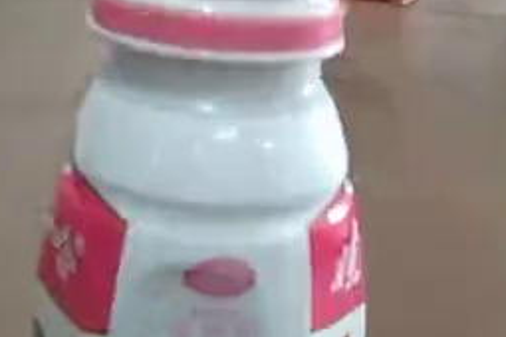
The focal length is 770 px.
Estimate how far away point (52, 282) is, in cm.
13.0
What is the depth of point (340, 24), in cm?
12.1
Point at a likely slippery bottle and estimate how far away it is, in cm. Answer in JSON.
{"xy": [199, 328], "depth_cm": 12.1}
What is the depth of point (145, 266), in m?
0.118
